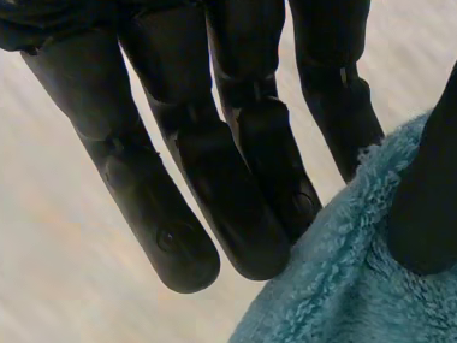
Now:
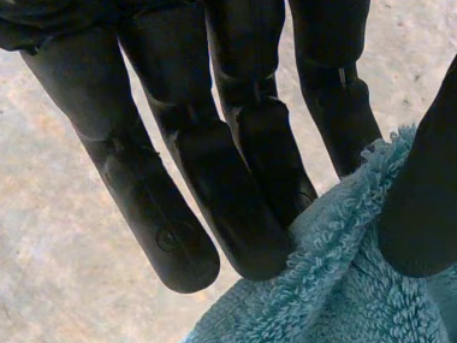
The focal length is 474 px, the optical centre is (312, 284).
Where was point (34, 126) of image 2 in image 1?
[135, 278]
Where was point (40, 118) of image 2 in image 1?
[142, 269]
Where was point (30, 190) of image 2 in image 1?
out of view
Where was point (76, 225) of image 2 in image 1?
out of view
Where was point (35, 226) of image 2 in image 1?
out of view
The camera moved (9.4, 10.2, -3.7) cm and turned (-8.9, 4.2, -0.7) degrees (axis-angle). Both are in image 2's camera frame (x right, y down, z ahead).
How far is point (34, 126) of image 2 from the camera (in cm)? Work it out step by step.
In image 1: (135, 278)
Lens distortion: small
Without the rotation = (135, 278) rotated by (8.9, -4.2, 0.7) degrees = (92, 200)
Disparity in y = 200 - 126 = 74 px
Pixels from centre = 200 - 284 = -84 px
Depth = (focal length · move down - pixels from centre · move ahead) / disparity = (474 · 10.2 - (-84) · (-3.7)) / 74 = (4834.8 - 310.8) / 74 = 4524 / 74 = 61.1 cm
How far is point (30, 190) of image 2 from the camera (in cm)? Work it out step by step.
In image 1: out of view, so can't triangulate
Depth by eye ≈ 60.9 cm
